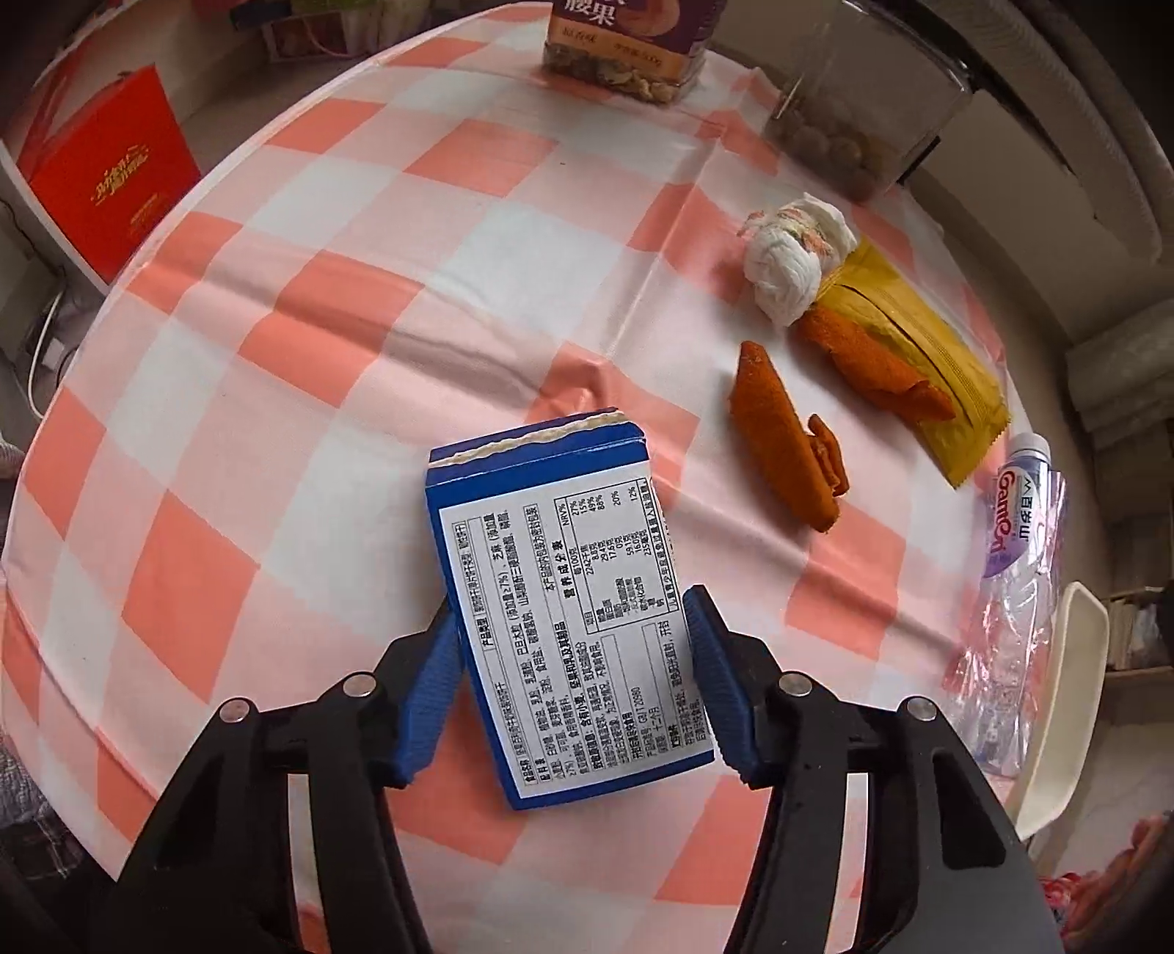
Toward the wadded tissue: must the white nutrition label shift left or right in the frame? right
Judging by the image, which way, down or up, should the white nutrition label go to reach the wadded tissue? up
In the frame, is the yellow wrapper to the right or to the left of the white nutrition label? right
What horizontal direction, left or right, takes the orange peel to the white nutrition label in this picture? left
